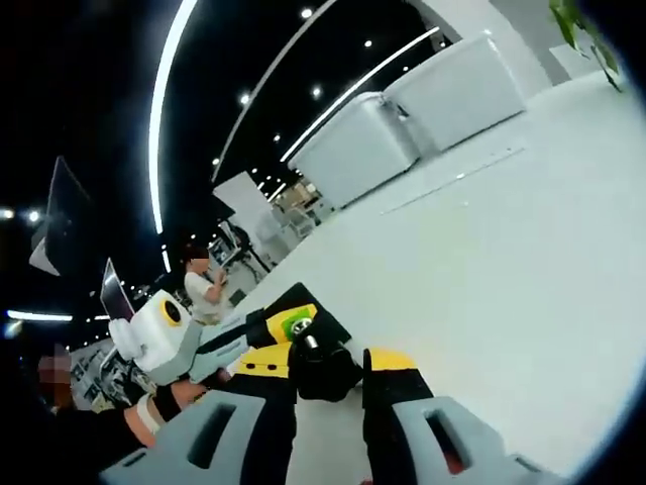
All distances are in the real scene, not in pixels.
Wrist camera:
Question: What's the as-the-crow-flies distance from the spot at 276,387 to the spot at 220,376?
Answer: 5.1 inches.

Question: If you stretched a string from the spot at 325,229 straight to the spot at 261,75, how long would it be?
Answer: 121.4 inches.

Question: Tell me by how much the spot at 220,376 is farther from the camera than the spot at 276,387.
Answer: 3.1 inches.

